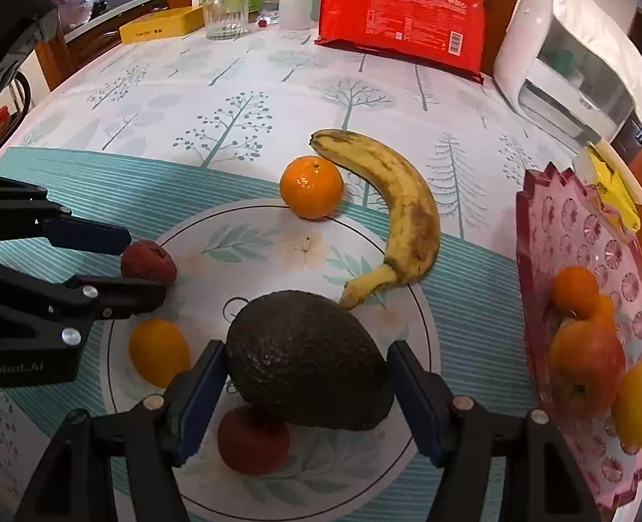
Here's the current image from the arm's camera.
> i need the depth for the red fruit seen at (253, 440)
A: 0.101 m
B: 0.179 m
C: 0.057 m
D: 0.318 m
A
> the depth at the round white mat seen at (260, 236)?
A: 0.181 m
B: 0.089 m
A
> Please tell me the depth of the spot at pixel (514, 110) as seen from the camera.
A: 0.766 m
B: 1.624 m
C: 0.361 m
C
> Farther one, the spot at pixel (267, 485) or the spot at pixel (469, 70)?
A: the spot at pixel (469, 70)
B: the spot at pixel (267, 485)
A
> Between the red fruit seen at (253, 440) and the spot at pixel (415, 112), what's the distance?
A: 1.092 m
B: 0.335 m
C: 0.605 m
B
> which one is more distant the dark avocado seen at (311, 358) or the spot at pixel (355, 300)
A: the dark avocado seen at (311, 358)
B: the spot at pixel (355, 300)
B
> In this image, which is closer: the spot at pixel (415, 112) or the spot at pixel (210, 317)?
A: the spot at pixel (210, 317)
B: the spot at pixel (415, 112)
A
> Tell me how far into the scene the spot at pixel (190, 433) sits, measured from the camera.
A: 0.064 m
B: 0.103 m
A
